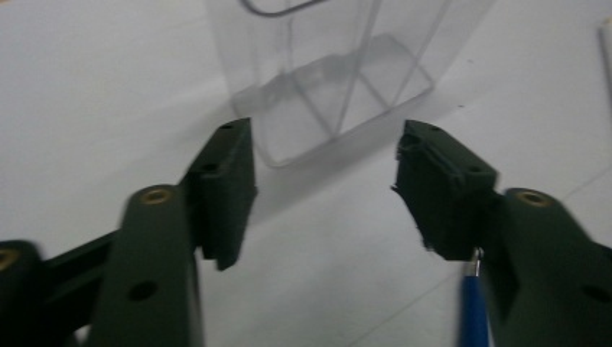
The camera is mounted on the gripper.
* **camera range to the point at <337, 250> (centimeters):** 15.9
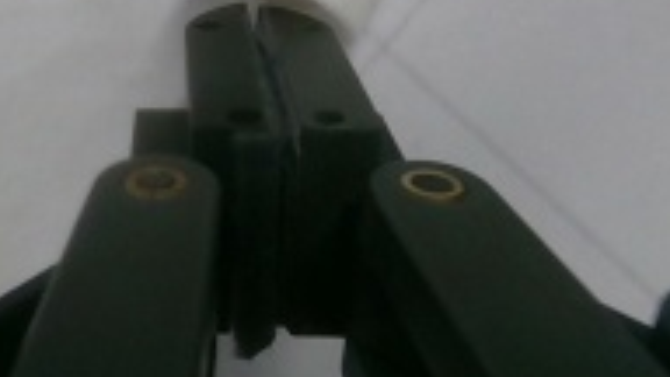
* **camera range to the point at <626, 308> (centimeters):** 13.1
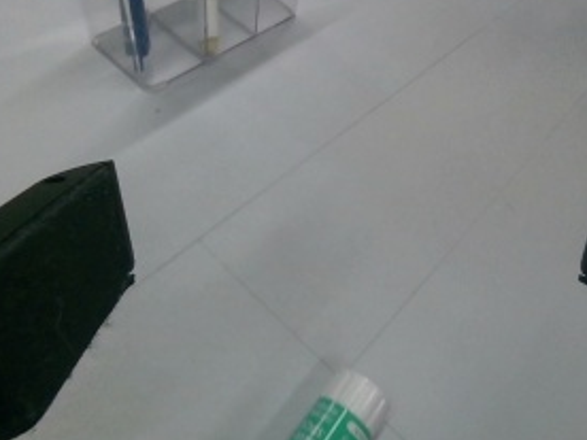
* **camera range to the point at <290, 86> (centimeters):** 28.9
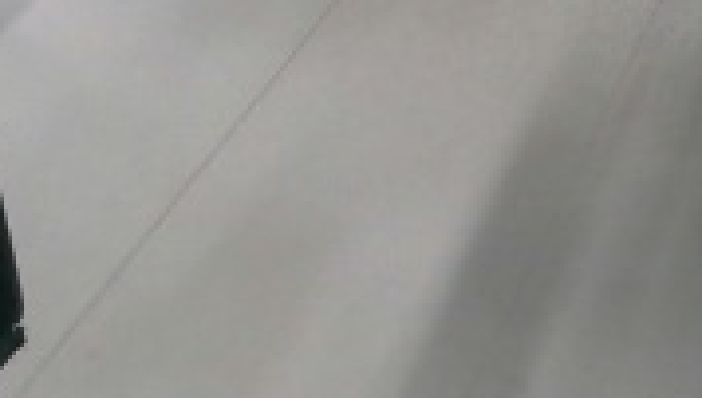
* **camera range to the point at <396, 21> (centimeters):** 27.7
